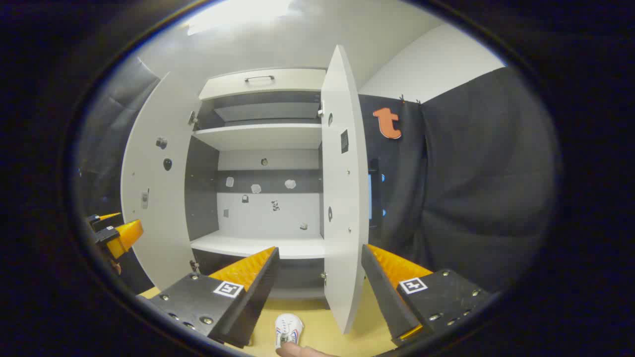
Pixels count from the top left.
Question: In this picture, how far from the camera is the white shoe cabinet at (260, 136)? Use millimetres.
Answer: Roughly 596 mm.

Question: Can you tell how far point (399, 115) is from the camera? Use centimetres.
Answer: The camera is 101.9 cm from point (399, 115).

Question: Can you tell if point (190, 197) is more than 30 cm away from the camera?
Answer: yes

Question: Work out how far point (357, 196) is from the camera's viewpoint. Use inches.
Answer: Estimated at 8.3 in.

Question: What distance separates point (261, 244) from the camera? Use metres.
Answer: Point (261, 244) sits about 0.550 m away.

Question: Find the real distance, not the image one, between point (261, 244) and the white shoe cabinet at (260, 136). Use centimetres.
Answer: The distance is about 48.9 cm.

